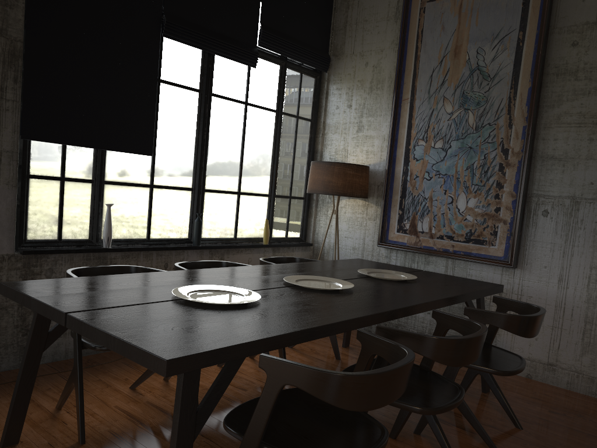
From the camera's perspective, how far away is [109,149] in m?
4.68

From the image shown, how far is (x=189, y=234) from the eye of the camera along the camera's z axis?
560cm

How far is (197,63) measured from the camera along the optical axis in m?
5.39

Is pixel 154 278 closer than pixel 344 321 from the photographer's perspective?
No

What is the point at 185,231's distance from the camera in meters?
5.55

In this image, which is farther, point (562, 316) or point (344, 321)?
point (562, 316)

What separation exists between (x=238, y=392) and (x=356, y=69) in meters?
4.36

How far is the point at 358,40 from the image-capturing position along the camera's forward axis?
6591 millimetres

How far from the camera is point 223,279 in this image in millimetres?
3725

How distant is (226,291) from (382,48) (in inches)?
172

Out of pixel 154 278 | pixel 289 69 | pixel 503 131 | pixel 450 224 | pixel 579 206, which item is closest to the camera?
pixel 154 278

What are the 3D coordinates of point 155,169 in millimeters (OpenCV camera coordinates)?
(-1428, -713, 5177)

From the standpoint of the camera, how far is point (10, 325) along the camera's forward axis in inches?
166

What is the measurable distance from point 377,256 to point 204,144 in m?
2.51

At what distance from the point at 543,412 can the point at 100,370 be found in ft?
12.5

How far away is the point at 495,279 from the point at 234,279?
311cm

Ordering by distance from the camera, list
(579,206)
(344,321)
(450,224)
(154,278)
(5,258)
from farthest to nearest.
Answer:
1. (450,224)
2. (579,206)
3. (5,258)
4. (154,278)
5. (344,321)

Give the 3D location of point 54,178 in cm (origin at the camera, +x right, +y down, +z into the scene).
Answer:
(-209, -53, 442)

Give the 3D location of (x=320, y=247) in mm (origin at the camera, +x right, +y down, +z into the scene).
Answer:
(297, 94, 7020)

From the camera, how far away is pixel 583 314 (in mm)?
4965

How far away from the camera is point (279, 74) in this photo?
249 inches

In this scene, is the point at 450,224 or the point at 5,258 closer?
the point at 5,258

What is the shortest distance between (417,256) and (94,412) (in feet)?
12.8
